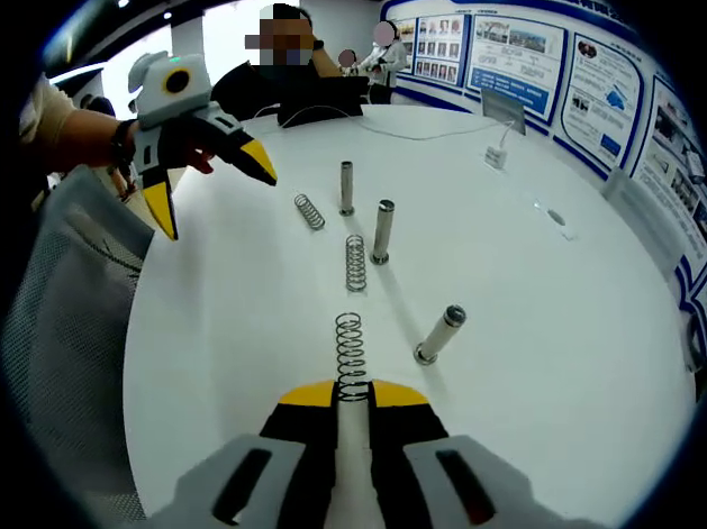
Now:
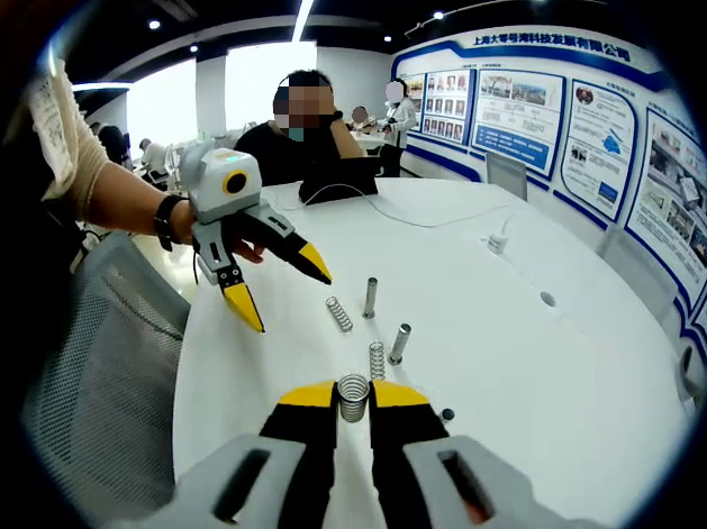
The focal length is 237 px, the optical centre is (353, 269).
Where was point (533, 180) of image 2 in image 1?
[531, 124]
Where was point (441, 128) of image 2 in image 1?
[434, 70]
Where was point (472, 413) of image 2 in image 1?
[483, 330]
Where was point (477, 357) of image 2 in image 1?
[482, 262]
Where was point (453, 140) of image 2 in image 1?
[447, 82]
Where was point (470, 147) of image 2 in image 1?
[465, 89]
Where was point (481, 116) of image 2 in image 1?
[477, 59]
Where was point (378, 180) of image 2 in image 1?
[364, 106]
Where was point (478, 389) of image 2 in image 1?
[487, 299]
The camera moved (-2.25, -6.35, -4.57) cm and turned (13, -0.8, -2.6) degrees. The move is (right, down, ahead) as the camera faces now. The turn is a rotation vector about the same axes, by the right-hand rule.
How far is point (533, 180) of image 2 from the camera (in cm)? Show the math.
Match in image 1: (531, 124)
Lens distortion: too large to triangulate
Depth ≈ 166.7 cm
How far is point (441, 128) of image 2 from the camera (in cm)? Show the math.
Match in image 1: (434, 70)
Lens distortion: too large to triangulate
Depth ≈ 278.4 cm
